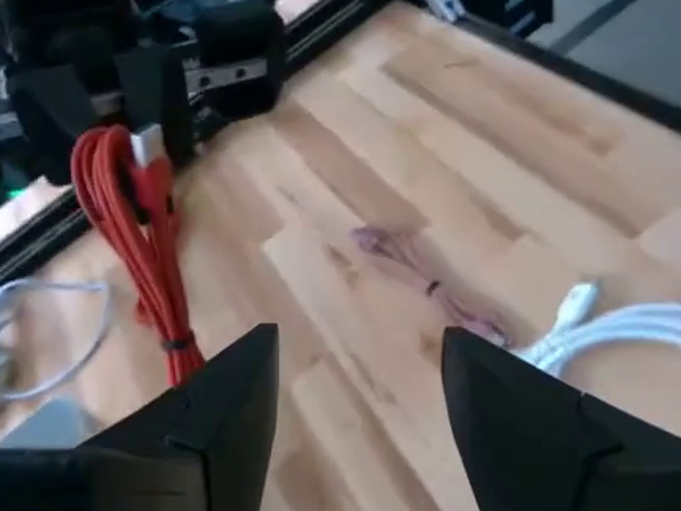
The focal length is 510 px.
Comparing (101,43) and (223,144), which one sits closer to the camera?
(101,43)

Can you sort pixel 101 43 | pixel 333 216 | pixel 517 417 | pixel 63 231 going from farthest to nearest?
1. pixel 63 231
2. pixel 333 216
3. pixel 101 43
4. pixel 517 417

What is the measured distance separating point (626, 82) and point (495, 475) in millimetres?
474

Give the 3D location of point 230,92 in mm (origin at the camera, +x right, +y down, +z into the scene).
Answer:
(-59, -88, 274)

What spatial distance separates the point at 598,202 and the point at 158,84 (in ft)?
1.099

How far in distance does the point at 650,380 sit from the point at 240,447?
1.078 ft

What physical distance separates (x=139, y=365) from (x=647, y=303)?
1.397 ft

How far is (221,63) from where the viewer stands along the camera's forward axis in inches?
10.27

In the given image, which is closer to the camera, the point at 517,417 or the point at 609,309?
the point at 517,417

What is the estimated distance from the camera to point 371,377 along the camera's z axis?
1.280ft

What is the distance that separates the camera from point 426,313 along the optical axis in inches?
15.92

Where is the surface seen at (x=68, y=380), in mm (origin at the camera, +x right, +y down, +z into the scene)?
(-276, 127, 500)

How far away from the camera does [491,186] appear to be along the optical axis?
1.471ft

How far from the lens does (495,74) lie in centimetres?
52.1

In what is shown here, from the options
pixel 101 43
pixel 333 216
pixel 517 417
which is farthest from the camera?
pixel 333 216

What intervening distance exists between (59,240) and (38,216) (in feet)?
0.205

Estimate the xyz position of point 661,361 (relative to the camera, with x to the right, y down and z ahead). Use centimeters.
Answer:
(20.3, 6.8, 32.7)

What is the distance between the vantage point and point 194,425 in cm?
6.3

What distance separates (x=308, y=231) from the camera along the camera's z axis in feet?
1.624

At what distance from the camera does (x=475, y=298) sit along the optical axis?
1.298 feet

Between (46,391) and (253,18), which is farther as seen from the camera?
(46,391)

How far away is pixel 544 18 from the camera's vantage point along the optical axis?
784 millimetres

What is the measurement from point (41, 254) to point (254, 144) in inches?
11.78
